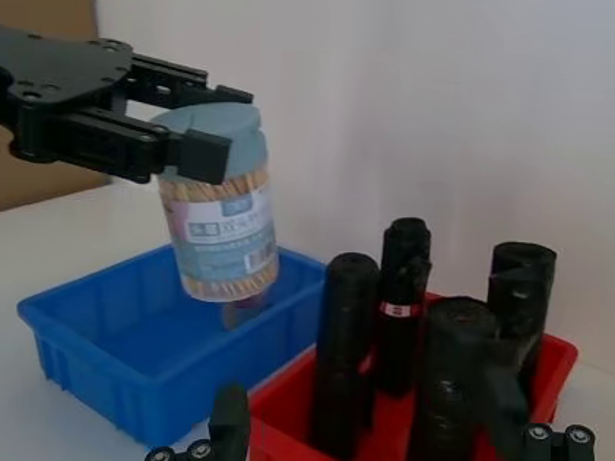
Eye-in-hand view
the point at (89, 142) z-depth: 21 centimetres
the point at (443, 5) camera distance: 54 centimetres
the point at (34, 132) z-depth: 21 centimetres
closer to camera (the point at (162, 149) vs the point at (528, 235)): the point at (162, 149)
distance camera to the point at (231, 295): 26 centimetres
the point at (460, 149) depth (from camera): 58 centimetres
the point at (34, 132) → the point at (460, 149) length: 45 centimetres
